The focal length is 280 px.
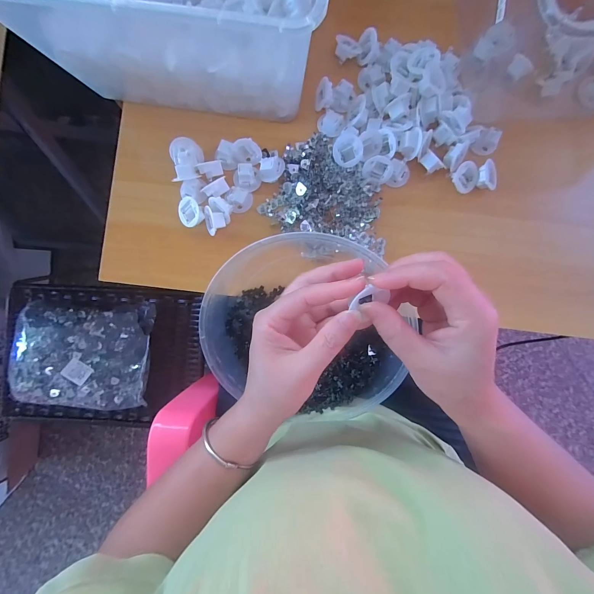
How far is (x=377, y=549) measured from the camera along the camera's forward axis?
0.536 ft

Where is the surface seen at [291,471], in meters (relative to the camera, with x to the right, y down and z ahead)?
(-0.004, 0.125, 0.204)

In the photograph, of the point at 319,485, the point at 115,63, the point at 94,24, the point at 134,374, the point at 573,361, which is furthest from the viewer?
the point at 573,361

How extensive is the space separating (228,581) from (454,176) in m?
0.401

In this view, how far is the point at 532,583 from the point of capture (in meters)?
0.144

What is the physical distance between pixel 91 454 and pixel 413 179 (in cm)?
105.4

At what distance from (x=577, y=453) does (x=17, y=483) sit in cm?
159.6

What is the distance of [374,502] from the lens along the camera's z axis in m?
0.182

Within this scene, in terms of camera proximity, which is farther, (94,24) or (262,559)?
(94,24)

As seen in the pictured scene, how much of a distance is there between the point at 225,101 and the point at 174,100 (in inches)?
2.66

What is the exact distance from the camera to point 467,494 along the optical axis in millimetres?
182

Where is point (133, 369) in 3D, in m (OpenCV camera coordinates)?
(-0.278, 0.124, 0.484)

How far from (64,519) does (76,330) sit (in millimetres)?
776

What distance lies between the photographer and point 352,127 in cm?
33.4

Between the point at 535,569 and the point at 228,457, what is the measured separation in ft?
0.630

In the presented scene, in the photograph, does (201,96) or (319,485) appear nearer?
(319,485)

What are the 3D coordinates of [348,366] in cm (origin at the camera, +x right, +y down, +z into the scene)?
(6.3, 8.4, 34.4)

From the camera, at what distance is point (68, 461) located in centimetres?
82.6

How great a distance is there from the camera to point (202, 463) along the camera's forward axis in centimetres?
23.2

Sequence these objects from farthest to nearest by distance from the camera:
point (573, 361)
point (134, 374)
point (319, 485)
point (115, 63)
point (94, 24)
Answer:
point (573, 361)
point (134, 374)
point (115, 63)
point (94, 24)
point (319, 485)

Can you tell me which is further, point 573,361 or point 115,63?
point 573,361

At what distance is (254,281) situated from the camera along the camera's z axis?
1.064ft

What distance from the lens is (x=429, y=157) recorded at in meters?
0.322
